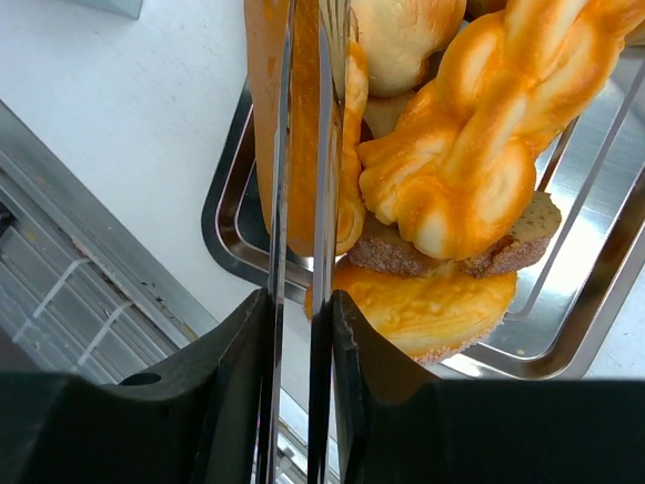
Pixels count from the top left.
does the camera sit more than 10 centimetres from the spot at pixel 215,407 No
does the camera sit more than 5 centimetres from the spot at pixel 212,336 Yes
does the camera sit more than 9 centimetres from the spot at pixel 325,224 Yes
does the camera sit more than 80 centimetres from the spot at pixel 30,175 No
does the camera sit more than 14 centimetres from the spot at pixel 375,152 Yes
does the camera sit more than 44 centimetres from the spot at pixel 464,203 No
